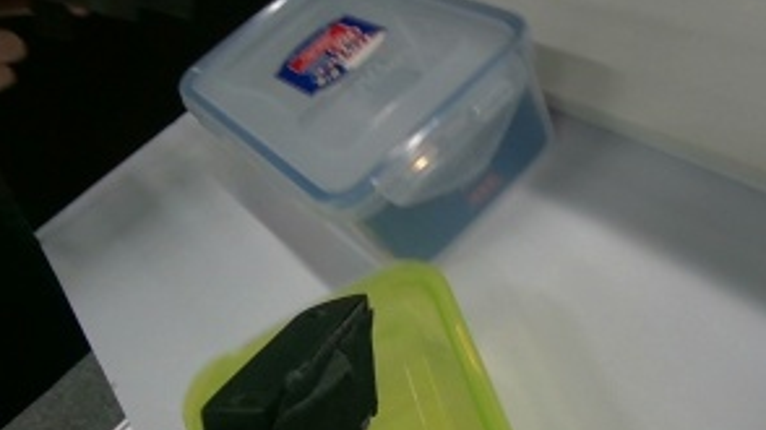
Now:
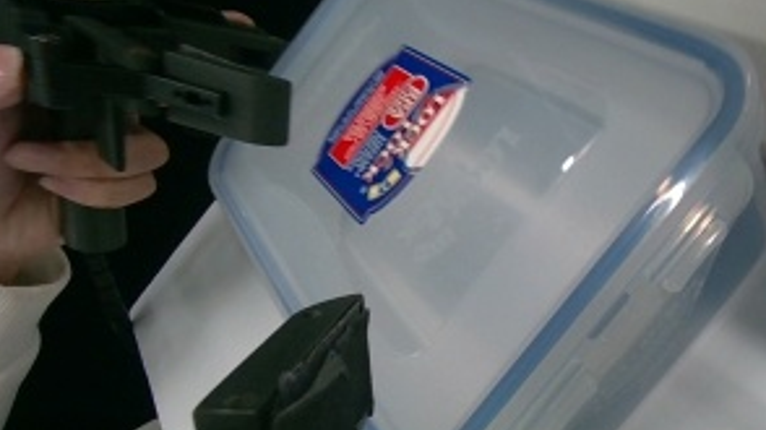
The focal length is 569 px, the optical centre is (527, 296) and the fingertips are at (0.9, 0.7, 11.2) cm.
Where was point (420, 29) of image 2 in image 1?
[356, 7]
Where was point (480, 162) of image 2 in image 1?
[389, 65]
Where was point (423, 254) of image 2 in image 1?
[352, 105]
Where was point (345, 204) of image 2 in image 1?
[300, 89]
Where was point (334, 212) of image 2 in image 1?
[290, 94]
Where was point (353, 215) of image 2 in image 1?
[305, 93]
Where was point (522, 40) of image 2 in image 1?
[417, 13]
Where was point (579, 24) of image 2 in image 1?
[448, 7]
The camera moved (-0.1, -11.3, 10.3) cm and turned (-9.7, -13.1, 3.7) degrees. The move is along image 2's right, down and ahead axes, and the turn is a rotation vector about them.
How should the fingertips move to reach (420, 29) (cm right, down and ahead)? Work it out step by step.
Same point in image 1: (356, 7)
Lens distortion: small
Without the rotation = (356, 7) rotated by (9.7, 13.1, -3.7) degrees = (458, -100)
Disparity in y = -100 - 29 = -129 px
Pixels from centre = -100 - 296 = -396 px
Depth = (focal length × move down - pixels from centre × move ahead) / disparity = (569 × (-11.3) - (-396) × 10.3) / (-129) = (-6429.7 - (-4078.8)) / (-129) = -2350.9 / (-129) = 18.2 cm
Right of the camera = (x - centre x) × depth / focal length = (420 - 527) × 18.2 / 569 = -3.4 cm
Down from the camera = (y - centre y) × depth / focal length = (29 - 296) × 18.2 / 569 = -8.5 cm
From the fingertips = (right, down, depth) - fingertips = (-3.4, -8.5, 18.2) - (0.9, 0.7, 11.2) = (-4.3, -9.2, 7.0) cm
Between the fingers? no
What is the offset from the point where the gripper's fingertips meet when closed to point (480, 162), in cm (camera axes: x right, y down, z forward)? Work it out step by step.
Same point in image 1: (389, 65)
Lens distortion: small
Without the rotation = (389, 65) rotated by (9.7, 13.1, -3.7) degrees = (497, -41)
Disparity in y = -41 - 162 = -203 px
Pixels from centre = -41 - 296 = -337 px
Depth = (focal length × move down - pixels from centre × move ahead) / disparity = (569 × (-11.3) - (-337) × 10.3) / (-203) = (-6429.7 - (-3471.1)) / (-203) = -2958.6 / (-203) = 14.6 cm
Right of the camera = (x - centre x) × depth / focal length = (480 - 527) × 14.6 / 569 = -1.2 cm
Down from the camera = (y - centre y) × depth / focal length = (162 - 296) × 14.6 / 569 = -3.4 cm
From the fingertips = (right, down, depth) - fingertips = (-1.2, -3.4, 14.6) - (0.9, 0.7, 11.2) = (-2.1, -4.1, 3.4) cm
Between the fingers? no
